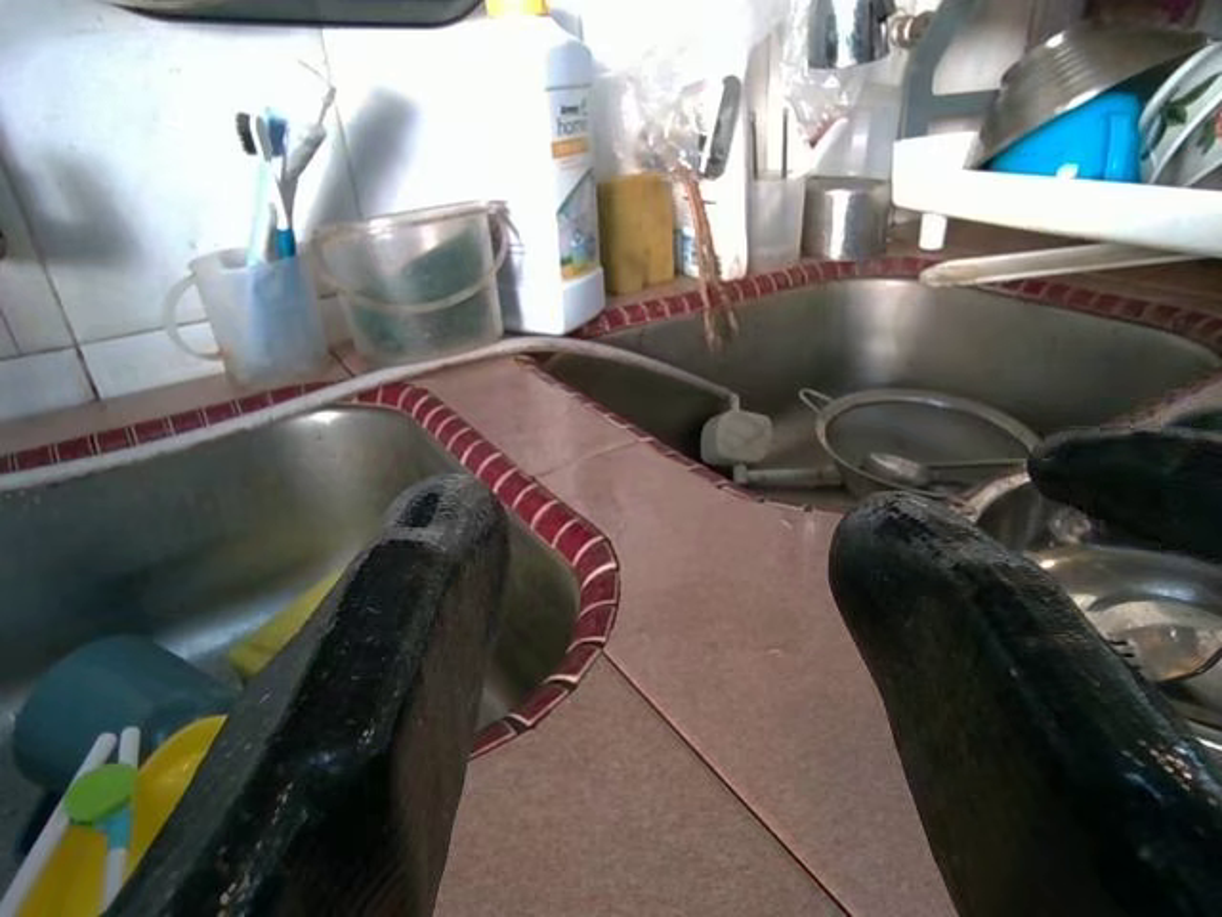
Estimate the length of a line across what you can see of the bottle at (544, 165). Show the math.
Actual size ~ 7.1 cm
Opposite edges: (492, 168), (593, 163)
Size in the image = sqrt((593 - 492)**2 + (168 - 163)**2) = 101 px
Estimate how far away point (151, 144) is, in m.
0.47
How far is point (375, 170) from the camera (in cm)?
54.4
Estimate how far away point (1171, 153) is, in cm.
61.9
